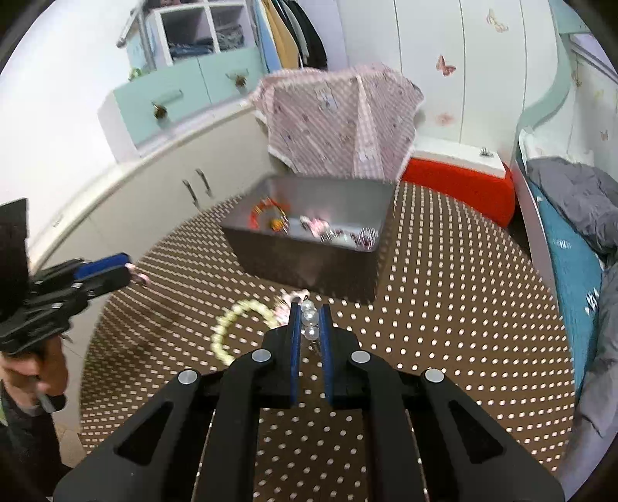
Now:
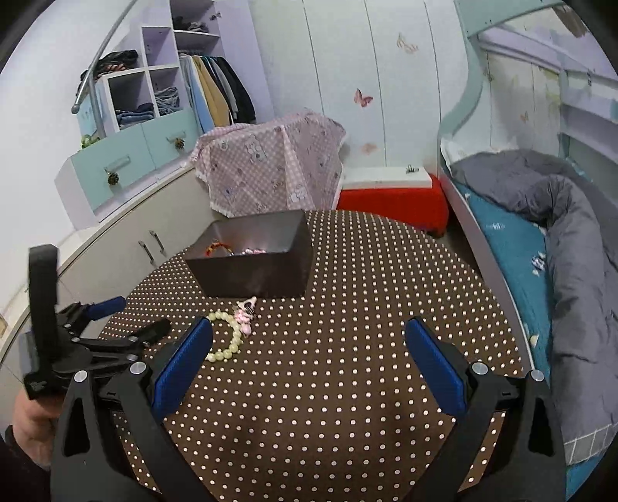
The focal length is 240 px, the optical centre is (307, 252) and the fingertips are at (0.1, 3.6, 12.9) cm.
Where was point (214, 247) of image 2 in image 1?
[264, 207]
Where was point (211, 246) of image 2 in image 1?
[259, 206]
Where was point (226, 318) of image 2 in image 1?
[264, 313]
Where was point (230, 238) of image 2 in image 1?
[286, 198]
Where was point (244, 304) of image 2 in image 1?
[291, 298]
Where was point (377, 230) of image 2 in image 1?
[452, 220]
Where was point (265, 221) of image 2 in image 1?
[334, 184]
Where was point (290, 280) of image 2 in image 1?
[359, 277]
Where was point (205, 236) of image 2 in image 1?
[255, 192]
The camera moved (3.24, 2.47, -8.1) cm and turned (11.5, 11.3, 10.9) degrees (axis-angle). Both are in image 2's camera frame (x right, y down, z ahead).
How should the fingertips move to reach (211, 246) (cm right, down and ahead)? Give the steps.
In image 1: (259, 206)
Lens distortion: small
With the camera's turn undone = (259, 206) rotated by (-11.5, -11.3, -10.9) degrees = (205, 268)
Disparity in y = 268 − 246 = 22 px
Pixels from centre = 268 − 252 = 16 px
Depth = (focal length × move down − pixels from centre × move ahead) / disparity = (240 × 2.47 − 16 × (-8.1)) / 22 = (592.8 − (-129.6)) / 22 = 722.4 / 22 = 32.8 cm
Right of the camera ≈ -14.1 cm
Down from the camera ≈ -0.8 cm
Offset = (right, down, depth) − fingertips = (-14.1, -0.8, 32.8) − (0.1, 3.6, 12.9) = (-14.2, -4.4, 19.9) cm
Between the fingers? no
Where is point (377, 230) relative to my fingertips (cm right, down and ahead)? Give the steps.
In image 1: (452, 220)
Lens distortion: too large to triangulate
Estimated depth ≈ 35.3 cm
Right of the camera ≈ 10.6 cm
Down from the camera ≈ -3.3 cm
Offset = (right, down, depth) − fingertips = (10.6, -3.3, 35.3) − (0.1, 3.6, 12.9) = (10.5, -6.9, 22.4) cm
Between the fingers? no
